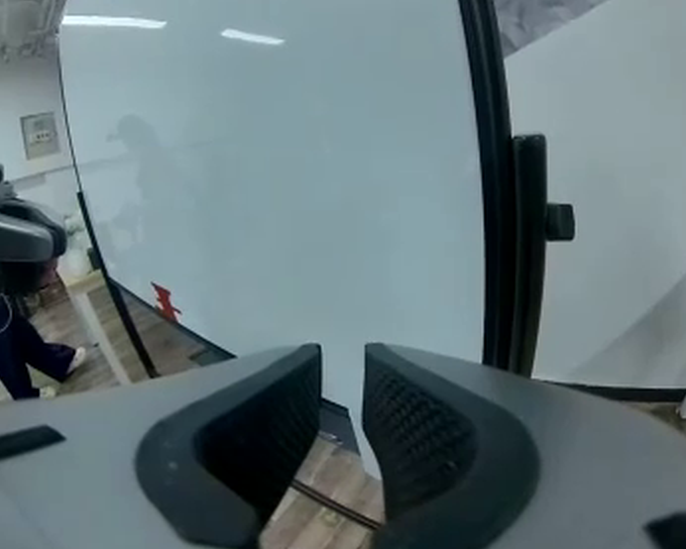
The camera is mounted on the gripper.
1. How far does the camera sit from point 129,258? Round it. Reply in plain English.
The camera sees point 129,258 at a depth of 69 cm.
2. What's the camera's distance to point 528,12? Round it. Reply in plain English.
The depth of point 528,12 is 13 cm.
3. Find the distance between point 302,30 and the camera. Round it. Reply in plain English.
From where the picture was taken, point 302,30 is about 19 cm away.
